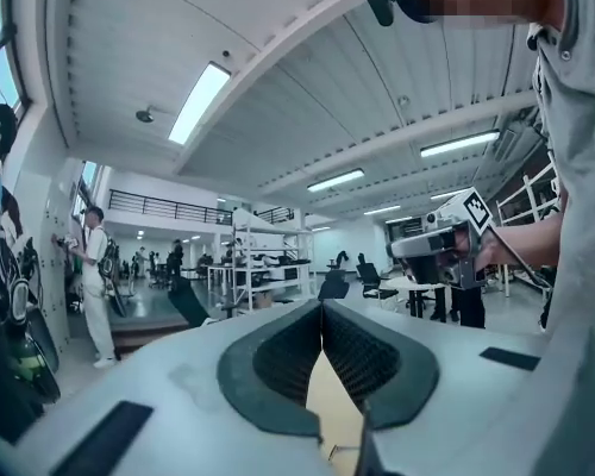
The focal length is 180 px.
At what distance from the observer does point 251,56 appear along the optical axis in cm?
110.7

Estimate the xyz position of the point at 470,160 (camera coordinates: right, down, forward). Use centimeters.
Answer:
(371.3, -157.2, 259.8)

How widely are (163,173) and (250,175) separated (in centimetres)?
164.4

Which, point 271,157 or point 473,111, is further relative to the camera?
point 271,157

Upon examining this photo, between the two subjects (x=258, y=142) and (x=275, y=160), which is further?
(x=275, y=160)

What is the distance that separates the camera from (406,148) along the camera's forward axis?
253.4cm

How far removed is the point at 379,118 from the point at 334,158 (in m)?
1.068

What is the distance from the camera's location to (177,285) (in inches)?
71.82

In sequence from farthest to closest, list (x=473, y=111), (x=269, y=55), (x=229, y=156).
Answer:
(x=229, y=156) > (x=473, y=111) > (x=269, y=55)

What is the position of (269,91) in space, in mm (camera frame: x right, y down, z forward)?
(-340, -1558, 1545)

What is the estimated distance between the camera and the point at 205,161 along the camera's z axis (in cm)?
289.9

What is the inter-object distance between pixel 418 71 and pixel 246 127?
219.6cm

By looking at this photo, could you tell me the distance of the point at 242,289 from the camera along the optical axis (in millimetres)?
3692

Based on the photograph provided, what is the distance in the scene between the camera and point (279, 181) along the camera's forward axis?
3782 millimetres

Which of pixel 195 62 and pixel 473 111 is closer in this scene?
pixel 195 62

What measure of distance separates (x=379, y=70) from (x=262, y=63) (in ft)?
3.767

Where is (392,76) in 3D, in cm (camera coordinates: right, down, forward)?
(95.6, -165.4, 125.0)

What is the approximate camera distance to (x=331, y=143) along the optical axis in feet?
8.301

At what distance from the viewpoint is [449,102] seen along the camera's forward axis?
141.3cm

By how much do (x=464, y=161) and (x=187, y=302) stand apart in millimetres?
5433

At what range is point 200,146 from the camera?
8.074 ft

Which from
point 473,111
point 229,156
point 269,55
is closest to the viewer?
point 269,55

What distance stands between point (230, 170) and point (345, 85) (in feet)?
8.613
